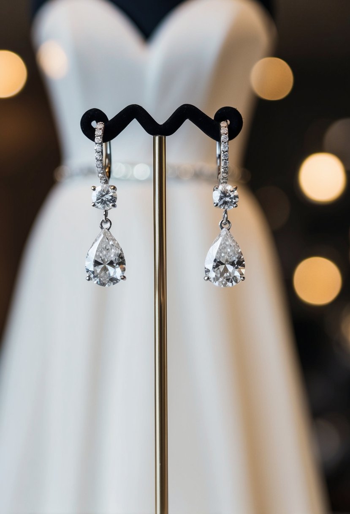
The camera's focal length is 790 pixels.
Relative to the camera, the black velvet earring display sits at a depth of 0.183 m.
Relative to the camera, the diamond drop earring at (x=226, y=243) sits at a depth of 0.184 m.
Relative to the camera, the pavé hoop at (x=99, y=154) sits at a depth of 0.177 m.
